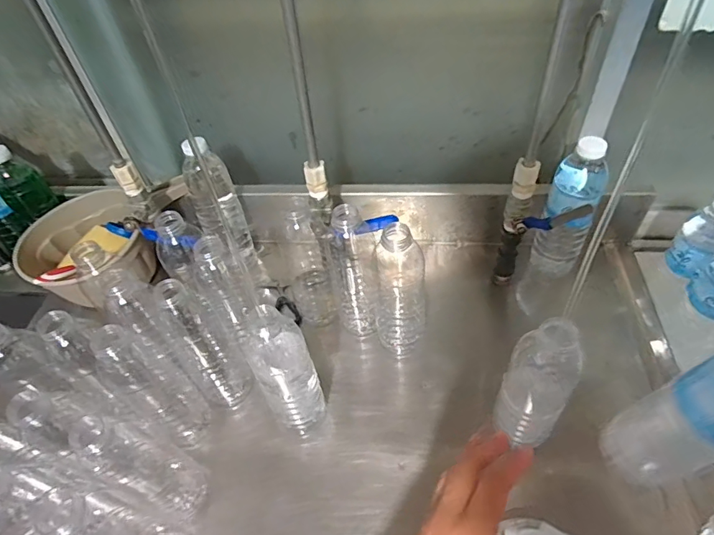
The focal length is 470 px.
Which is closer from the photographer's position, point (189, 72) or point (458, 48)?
point (189, 72)

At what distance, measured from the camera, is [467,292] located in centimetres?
70.6

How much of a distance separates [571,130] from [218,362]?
22.15 inches

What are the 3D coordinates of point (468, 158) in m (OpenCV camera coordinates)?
(0.174, -0.170, 0.729)

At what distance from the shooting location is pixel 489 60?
2.616 ft

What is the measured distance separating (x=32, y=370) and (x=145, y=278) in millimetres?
236

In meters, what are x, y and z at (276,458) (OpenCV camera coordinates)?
(-0.096, 0.226, 0.556)

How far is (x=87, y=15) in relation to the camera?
0.657 metres

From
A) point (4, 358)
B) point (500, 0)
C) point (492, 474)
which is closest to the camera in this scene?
point (492, 474)

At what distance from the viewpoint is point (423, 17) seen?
2.549ft

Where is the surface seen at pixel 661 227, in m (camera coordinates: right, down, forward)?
(0.479, -0.063, 0.736)

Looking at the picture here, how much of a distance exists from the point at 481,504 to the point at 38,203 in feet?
2.394

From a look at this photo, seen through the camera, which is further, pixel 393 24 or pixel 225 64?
pixel 393 24

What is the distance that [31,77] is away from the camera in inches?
29.66

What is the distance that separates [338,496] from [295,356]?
0.577ft

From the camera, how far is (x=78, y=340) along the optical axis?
1.525ft

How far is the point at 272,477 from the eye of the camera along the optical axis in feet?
1.785

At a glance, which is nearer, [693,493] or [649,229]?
[693,493]

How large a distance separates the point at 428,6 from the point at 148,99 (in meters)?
0.472

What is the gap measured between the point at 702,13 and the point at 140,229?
2.341ft

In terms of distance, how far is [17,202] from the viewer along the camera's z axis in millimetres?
688

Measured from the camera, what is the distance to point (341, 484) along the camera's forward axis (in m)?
0.528

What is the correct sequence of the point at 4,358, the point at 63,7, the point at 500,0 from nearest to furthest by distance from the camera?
the point at 4,358 < the point at 63,7 < the point at 500,0
